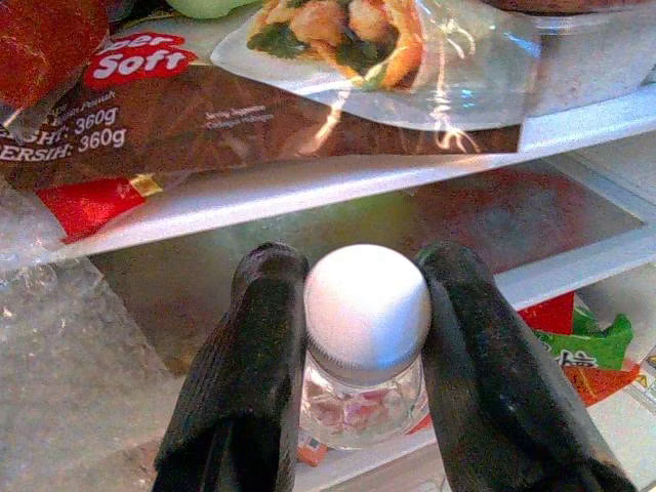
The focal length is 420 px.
Distance of the point at x=111, y=465 relative to the white cap at x=367, y=308?

164 mm

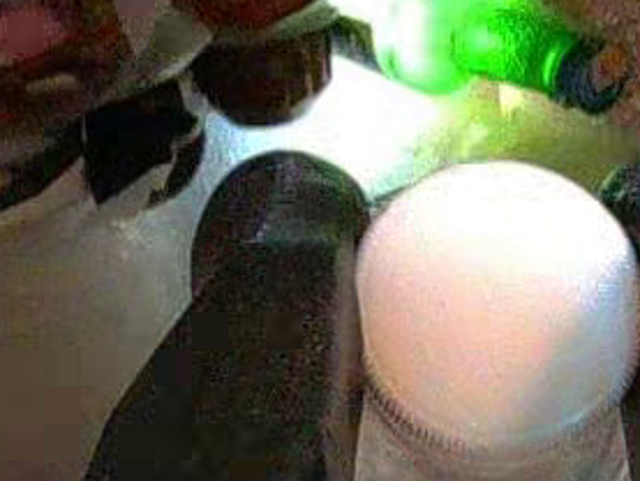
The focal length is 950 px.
Distance of the green bottle at x=472, y=35 relative to the point at x=190, y=70?

122 mm

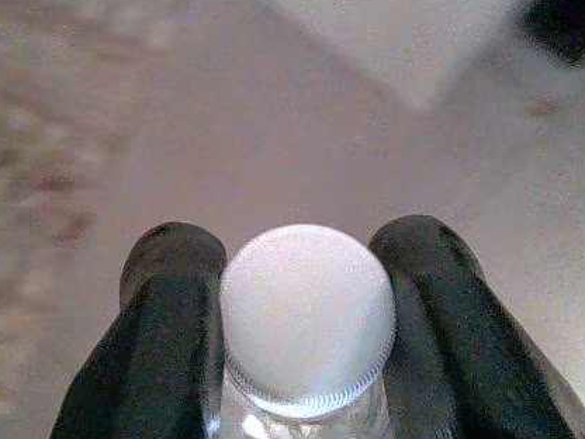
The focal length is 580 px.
Distance of the point at x=265, y=10 relative to the bottle at x=307, y=339?

607 mm

